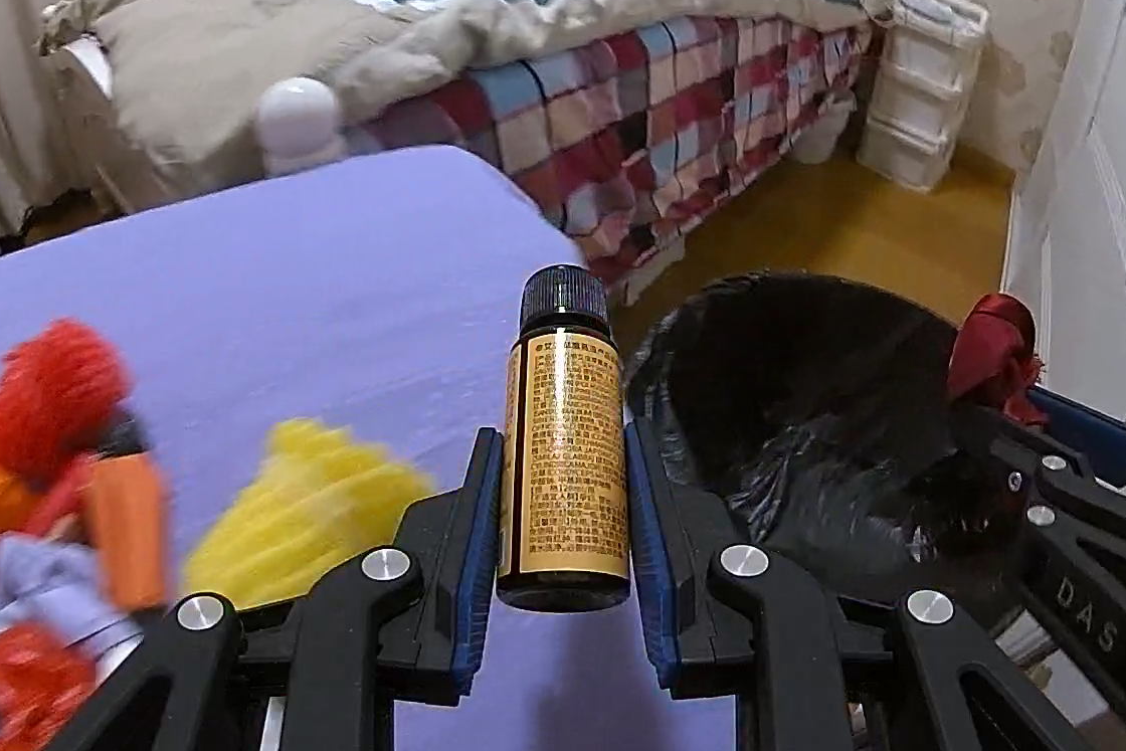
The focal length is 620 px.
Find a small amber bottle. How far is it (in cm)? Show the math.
Pixel: (561, 451)
Edges: (504, 439), (623, 439)
Apparent span = 623 - 504 = 119 px
True span ≈ 2.2 cm
Depth = focal length × true span / apparent span = 620 × 2.2 / 119 = 11.5 cm
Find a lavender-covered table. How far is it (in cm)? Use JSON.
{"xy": [272, 311], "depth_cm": 25.8}
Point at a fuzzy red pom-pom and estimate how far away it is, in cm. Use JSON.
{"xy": [50, 391], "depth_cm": 16.5}
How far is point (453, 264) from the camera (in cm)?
28.5
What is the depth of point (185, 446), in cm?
19.9
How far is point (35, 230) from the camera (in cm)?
140.4
